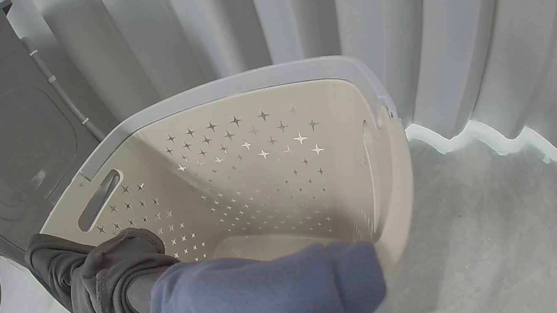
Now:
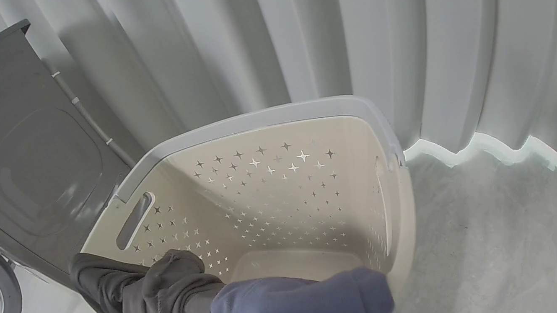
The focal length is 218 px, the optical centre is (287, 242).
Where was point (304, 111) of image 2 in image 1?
[284, 74]
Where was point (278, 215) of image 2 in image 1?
[258, 196]
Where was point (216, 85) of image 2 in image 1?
[199, 62]
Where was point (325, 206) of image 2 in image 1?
[308, 185]
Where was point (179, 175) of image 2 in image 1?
[150, 151]
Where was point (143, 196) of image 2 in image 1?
[110, 174]
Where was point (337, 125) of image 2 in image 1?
[320, 90]
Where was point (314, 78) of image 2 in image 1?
[301, 54]
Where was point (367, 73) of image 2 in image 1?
[358, 51]
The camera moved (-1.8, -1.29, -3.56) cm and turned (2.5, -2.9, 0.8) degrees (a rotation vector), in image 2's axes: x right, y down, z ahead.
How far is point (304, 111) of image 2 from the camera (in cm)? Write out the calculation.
In image 1: (284, 74)
Lens distortion: too large to triangulate
Depth ~ 25.4 cm
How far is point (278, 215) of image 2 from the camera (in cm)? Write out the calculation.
In image 1: (258, 196)
Lens distortion: small
Without the rotation = (258, 196) rotated by (-2.5, 2.9, -0.8) degrees = (269, 206)
Disparity in x = 269 - 278 = -9 px, too small to triangulate
Depth ~ 44.6 cm
